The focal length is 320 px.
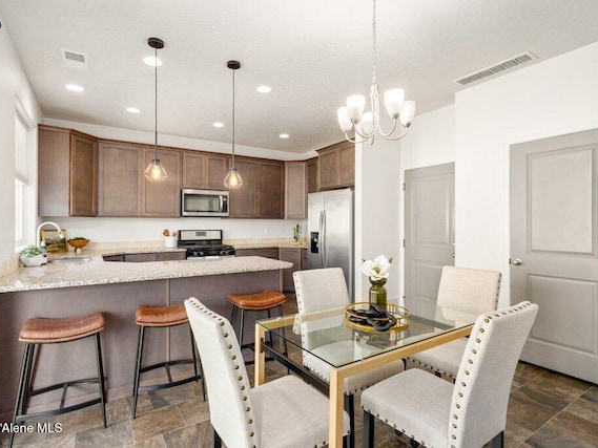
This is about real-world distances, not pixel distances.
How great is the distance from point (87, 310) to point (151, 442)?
101cm

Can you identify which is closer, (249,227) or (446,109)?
(446,109)

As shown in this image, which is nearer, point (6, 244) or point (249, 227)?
point (6, 244)

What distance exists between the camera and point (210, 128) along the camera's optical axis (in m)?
4.67

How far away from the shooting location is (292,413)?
4.44 feet

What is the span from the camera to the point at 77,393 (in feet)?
7.15

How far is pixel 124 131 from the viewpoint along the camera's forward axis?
4695 millimetres

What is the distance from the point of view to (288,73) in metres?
3.00

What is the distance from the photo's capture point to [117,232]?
466 centimetres

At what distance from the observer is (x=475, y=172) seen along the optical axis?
3.36 meters

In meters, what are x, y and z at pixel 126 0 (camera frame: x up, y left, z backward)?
(1.41, 1.09, -1.99)

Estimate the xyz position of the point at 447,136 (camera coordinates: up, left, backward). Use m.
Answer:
(1.04, -1.75, -3.89)

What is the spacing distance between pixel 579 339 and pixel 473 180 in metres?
1.62

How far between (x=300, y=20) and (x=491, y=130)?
2.18 m

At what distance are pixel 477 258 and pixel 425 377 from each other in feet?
6.82

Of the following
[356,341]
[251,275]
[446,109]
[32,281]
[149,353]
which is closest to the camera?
[356,341]

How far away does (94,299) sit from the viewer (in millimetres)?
2269

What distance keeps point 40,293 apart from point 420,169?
4031mm

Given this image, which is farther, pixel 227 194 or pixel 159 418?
pixel 227 194

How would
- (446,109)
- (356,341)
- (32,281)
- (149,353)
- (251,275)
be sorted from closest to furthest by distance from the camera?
(356,341) < (32,281) < (149,353) < (251,275) < (446,109)

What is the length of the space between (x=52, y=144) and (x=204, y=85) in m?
2.05

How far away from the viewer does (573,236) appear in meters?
2.70

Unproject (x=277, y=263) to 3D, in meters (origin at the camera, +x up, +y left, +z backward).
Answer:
(-0.37, 0.20, -2.98)
